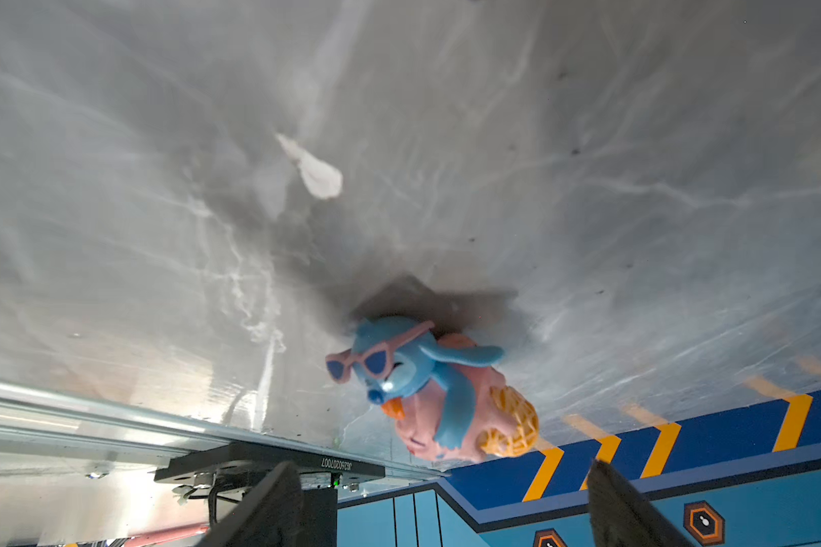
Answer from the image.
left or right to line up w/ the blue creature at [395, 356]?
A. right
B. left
B
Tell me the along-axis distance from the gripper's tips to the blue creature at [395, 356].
10 millimetres
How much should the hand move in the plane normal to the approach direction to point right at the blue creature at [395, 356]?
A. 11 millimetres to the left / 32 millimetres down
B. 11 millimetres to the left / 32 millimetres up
B
